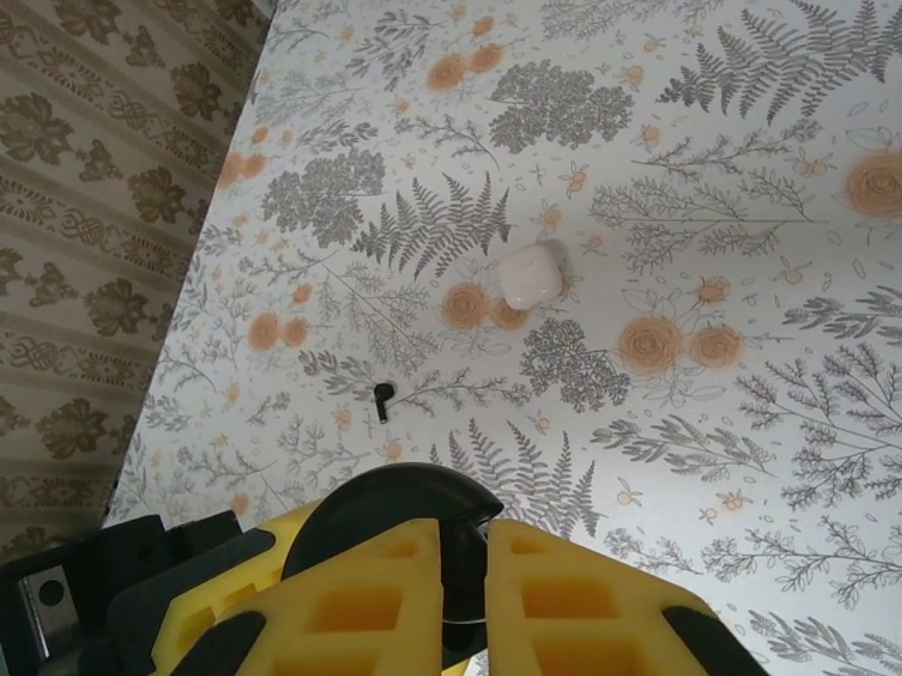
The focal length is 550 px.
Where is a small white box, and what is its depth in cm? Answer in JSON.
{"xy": [527, 273], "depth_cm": 40.9}
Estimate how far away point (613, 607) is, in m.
0.066
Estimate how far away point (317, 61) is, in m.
0.613
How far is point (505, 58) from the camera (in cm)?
49.7
